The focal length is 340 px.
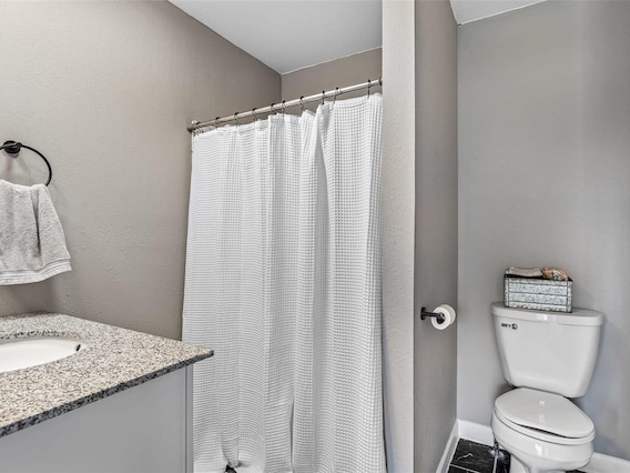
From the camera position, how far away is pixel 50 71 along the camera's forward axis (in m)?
1.39

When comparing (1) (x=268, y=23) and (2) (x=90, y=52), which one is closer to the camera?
(2) (x=90, y=52)

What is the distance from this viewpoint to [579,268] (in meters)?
1.71

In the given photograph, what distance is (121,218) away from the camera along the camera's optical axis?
1.62 m

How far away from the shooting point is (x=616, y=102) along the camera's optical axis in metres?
1.63

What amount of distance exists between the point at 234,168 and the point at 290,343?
0.91m

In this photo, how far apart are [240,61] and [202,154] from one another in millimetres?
835

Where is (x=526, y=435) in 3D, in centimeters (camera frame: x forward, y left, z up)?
(134, -85, -80)

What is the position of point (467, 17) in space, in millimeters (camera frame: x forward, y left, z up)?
(1970, -899, 1288)

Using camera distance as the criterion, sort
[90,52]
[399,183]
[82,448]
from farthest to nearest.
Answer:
1. [90,52]
2. [399,183]
3. [82,448]

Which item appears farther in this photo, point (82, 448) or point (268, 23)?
point (268, 23)

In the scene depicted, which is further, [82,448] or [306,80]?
[306,80]

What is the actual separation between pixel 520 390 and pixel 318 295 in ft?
3.77

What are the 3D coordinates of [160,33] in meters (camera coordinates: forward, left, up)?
(1.77, 0.79, 1.04)

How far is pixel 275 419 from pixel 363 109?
139cm

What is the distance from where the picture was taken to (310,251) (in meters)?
1.46

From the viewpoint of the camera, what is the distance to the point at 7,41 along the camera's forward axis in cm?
128

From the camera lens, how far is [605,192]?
1657 mm

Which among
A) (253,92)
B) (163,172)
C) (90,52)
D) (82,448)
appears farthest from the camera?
(253,92)

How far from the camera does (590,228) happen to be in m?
1.69

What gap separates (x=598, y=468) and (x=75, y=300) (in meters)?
2.57

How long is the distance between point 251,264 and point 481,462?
1588 mm

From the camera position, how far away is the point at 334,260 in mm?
1395
